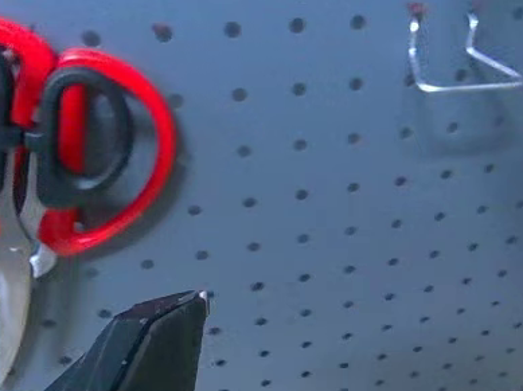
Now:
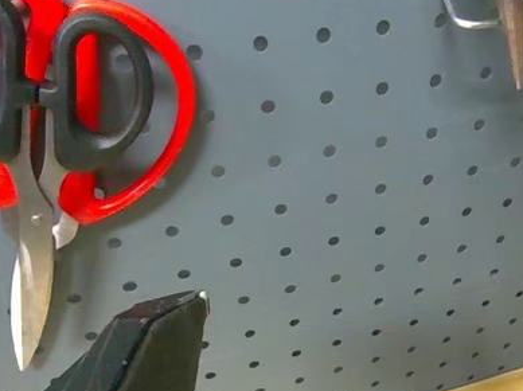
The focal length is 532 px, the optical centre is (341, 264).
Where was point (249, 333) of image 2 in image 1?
[220, 363]
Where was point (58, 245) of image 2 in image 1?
[36, 274]
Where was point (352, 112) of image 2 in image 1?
[325, 159]
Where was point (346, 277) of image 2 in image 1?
[317, 312]
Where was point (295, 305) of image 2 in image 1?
[266, 337]
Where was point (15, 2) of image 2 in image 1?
[6, 53]
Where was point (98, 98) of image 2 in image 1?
[82, 140]
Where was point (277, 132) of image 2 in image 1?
[252, 175]
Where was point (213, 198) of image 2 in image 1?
[188, 234]
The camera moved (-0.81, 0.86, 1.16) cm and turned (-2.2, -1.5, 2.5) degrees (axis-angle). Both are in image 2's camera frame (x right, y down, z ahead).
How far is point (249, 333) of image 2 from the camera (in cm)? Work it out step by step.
In image 1: (220, 363)
Lens distortion: small
Corrected for the turn = (220, 363) rotated by (2.2, 1.5, -2.5) degrees = (239, 346)
Shift in y = 346 - 333 = 13 px
Pixels from centre = 346 - 264 = 82 px
Depth = (focal length * move down - pixels from centre * move ahead) / shift = (532 * 0.86 - 82 * 1.16) / 13 = (457.52 - 95.12) / 13 = 362.4 / 13 = 27.9 cm
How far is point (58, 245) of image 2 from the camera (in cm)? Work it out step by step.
In image 1: (36, 274)
Lens distortion: small
Corrected for the turn = (36, 274) rotated by (2.2, 1.5, -2.5) degrees = (55, 266)
Shift in y = 266 - 245 = 21 px
Pixels from centre = 266 - 264 = 2 px
Depth = (focal length * move down - pixels from centre * move ahead) / shift = (532 * 0.86 - 2 * 1.16) / 21 = (457.52 - 2.32) / 21 = 455.2 / 21 = 21.7 cm
